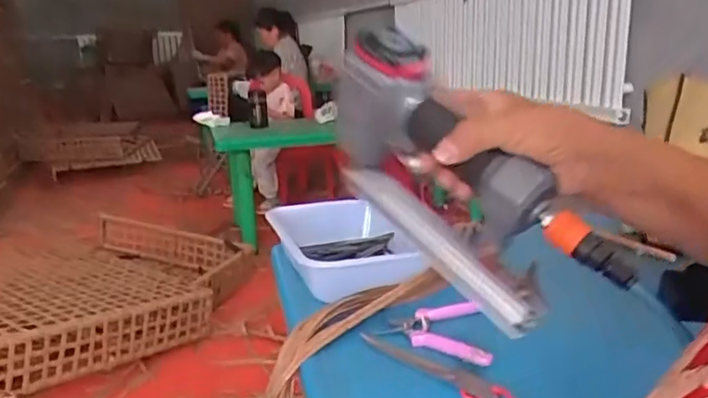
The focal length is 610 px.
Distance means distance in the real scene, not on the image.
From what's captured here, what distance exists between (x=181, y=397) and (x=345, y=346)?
931mm

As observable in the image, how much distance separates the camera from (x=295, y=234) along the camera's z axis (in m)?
1.02

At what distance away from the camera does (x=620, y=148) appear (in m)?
0.46

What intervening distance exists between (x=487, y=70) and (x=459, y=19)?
41.6 centimetres

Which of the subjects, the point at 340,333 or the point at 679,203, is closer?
the point at 679,203

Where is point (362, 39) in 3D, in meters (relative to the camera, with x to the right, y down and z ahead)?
(0.007, -0.135, 0.517)

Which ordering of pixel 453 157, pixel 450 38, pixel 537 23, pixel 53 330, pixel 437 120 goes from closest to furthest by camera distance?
pixel 453 157 < pixel 437 120 < pixel 53 330 < pixel 537 23 < pixel 450 38

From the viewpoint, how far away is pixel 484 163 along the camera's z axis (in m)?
0.45

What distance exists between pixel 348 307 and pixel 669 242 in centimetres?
38.4

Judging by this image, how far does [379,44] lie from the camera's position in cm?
53.9

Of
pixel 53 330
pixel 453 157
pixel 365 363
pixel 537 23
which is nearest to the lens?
pixel 453 157

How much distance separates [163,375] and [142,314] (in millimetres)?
165

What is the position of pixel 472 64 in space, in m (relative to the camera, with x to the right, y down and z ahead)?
(0.455, -0.516, 2.333)

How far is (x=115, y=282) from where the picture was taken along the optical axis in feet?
5.66

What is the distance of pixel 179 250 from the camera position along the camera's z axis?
2.52m

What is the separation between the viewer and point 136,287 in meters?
1.73

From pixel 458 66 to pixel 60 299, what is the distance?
161.2cm

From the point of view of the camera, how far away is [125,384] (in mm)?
1586

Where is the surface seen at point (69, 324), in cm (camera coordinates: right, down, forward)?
(-65.0, 28.7, 138.6)

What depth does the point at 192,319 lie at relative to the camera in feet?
5.67

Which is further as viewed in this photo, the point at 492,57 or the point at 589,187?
the point at 492,57

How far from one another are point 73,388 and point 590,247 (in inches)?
56.86

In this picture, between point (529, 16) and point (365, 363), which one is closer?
point (365, 363)
